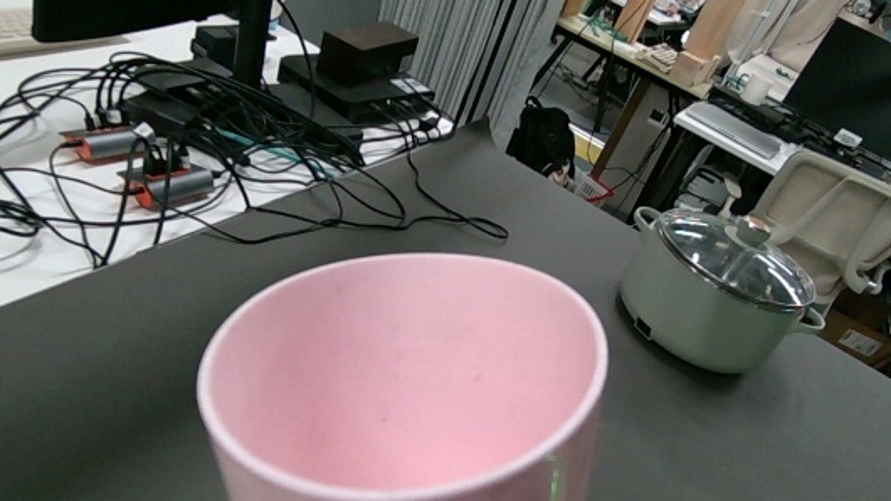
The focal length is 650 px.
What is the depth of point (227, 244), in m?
0.772
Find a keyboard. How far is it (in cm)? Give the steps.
Pixel: (718, 120)
Edges: (694, 107), (777, 152)
Span in the image = sqrt((777 - 694)**2 + (152 - 107)**2) = 94 px
Real span ~ 31.1 cm
Depth = focal length * real span / span in the image = 650 * 31.1 / 94 = 215.1 cm
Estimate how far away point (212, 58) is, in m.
1.066
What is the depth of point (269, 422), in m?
0.125
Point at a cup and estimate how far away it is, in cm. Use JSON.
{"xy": [400, 406], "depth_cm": 14.8}
